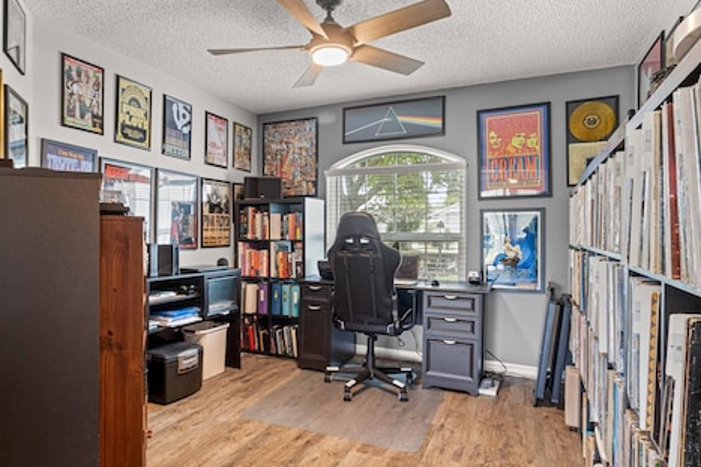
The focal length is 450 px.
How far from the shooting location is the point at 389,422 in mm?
2876

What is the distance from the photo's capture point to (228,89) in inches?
160

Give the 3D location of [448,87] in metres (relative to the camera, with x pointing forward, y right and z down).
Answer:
(4.15, 0.87, -1.33)

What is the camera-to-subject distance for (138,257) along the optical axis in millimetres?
1666

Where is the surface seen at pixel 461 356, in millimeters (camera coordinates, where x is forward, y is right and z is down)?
(3439, 820, 923)

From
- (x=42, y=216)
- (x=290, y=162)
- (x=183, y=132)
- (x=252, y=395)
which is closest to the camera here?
(x=42, y=216)

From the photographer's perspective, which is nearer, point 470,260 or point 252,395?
point 252,395

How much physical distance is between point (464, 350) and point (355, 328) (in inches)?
32.8

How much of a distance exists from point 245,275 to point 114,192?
164 cm

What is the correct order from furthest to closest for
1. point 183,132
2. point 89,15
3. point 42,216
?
point 183,132 → point 89,15 → point 42,216

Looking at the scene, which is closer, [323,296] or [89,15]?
[89,15]

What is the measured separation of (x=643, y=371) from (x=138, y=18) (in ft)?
9.94

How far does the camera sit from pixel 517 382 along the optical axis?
3.75 metres

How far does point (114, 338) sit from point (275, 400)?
1767 mm

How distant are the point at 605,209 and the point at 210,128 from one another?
11.5ft

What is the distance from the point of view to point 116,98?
10.5 ft

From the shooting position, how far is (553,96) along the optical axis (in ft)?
12.7

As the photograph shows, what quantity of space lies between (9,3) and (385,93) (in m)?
2.98

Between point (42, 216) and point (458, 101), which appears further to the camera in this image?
point (458, 101)

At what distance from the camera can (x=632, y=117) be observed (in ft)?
4.34

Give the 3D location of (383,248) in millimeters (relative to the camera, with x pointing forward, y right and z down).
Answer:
(3221, 223, 106)

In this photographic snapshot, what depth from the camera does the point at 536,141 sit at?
3.92m

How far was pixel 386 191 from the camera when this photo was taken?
175 inches
